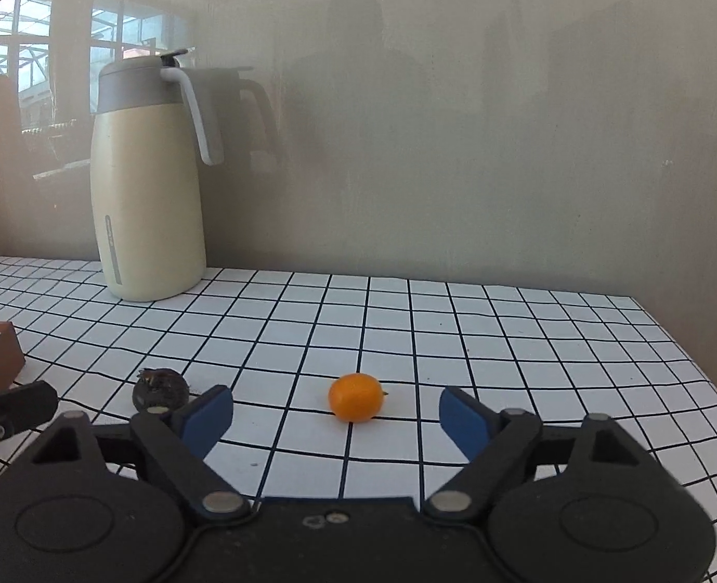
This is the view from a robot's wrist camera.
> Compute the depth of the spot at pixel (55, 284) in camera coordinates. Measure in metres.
I'd say 0.417 metres.
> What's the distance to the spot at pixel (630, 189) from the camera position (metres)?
Close to 0.416 metres.
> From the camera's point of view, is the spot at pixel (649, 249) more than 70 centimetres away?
No
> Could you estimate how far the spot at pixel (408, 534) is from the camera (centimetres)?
5.0 centimetres.
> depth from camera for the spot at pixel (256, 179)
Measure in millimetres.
It's 462 millimetres away.
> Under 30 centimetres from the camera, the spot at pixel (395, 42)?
No
